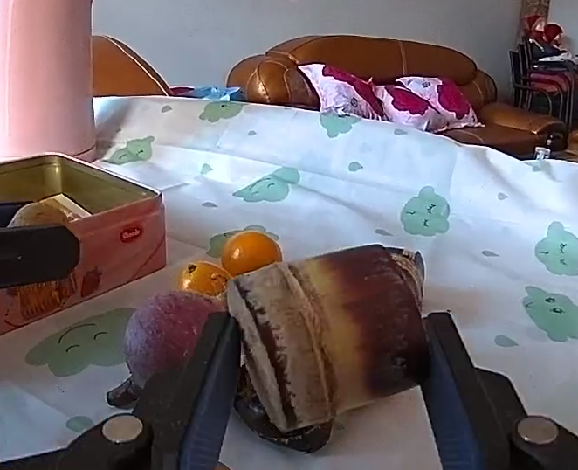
Operator: What's the camera depth reading for the surface at <160, 2>?
Robot: 2536 mm
Operator: The surface at <341, 273> from the surface at <192, 31>, distance?
Robot: 2845 mm
Operator: Which is at less depth: the surface at <192, 31> or the surface at <56, 112>?
Robot: the surface at <56, 112>
Operator: From this vantage point, how far off is the surface at <6, 431>?
Robot: 186 mm
Operator: Depth estimate for the surface at <435, 16>, please.
Robot: 3557 mm
